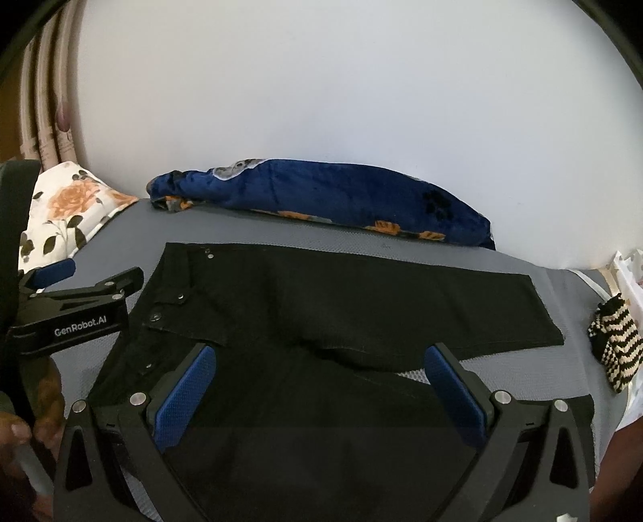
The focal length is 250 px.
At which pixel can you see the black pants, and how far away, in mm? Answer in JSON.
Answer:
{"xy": [322, 305], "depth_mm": 334}

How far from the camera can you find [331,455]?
19.4 cm

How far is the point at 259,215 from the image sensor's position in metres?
0.516

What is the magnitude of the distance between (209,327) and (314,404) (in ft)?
0.533

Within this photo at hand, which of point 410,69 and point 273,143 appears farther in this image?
point 273,143

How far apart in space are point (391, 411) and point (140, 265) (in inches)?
18.49

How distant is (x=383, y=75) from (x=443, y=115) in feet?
0.483

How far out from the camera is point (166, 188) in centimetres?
50.3

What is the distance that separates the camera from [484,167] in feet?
1.417

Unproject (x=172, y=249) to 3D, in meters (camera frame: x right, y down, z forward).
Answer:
(-0.259, -0.042, 0.382)

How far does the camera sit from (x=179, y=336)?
10.83 inches

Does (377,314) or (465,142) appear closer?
(377,314)

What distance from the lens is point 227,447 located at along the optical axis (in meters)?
0.188

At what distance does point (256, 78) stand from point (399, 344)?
0.589 meters

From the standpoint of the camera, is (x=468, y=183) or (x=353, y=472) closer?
(x=353, y=472)

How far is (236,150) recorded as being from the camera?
0.531 m

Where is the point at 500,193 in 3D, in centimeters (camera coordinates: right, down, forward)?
(43.3, -19.0, 45.5)

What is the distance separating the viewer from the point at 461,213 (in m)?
0.454
